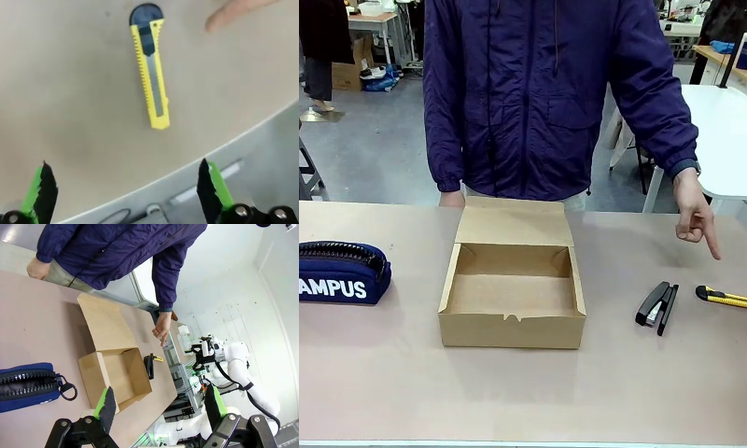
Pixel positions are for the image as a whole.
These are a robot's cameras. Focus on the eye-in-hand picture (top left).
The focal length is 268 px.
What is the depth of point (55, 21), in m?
0.268
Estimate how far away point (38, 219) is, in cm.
11.2
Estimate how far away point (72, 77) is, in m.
0.288
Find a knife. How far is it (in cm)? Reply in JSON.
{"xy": [150, 74], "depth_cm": 29.5}
